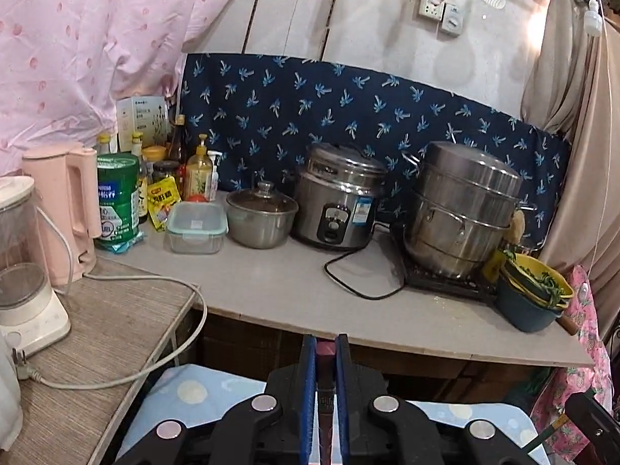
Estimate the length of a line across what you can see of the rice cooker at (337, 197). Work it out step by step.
True size ≈ 22.1 cm
Edge pixels: (295, 189), (377, 205)
Size in the image = √((377 − 295)² + (205 − 189)²) = 84 px
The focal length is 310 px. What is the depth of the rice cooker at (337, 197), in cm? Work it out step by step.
Depth = focal length × true size / size in the image = 310 × 22.1 / 84 = 81.6 cm
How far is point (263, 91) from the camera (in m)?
0.897
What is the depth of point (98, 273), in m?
0.483
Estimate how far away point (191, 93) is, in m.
0.901
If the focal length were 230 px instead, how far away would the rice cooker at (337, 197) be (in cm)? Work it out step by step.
Depth = focal length × true size / size in the image = 230 × 22.1 / 84 = 60.5 cm
